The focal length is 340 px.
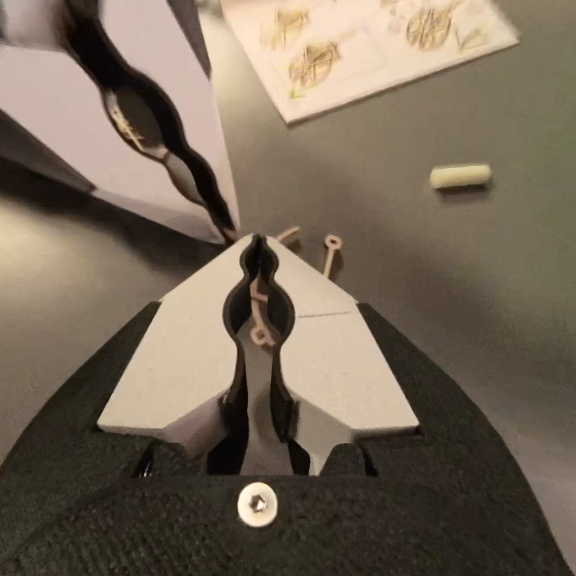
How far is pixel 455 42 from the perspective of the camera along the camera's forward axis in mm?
212

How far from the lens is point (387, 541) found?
0.050 m

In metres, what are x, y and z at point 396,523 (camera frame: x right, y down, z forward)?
(0.015, 0.033, 0.052)

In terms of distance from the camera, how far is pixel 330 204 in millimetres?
176

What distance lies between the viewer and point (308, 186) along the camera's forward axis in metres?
0.176

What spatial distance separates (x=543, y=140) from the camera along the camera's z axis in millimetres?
202

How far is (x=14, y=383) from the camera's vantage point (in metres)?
0.136

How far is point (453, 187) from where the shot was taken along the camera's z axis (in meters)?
0.187

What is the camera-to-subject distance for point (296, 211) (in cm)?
17.2

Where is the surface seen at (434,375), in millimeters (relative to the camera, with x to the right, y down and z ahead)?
(31, 19, 79)

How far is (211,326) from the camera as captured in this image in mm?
87

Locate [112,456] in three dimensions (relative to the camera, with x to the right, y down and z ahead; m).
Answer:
(-0.032, 0.030, 0.060)

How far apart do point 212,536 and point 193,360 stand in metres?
0.036
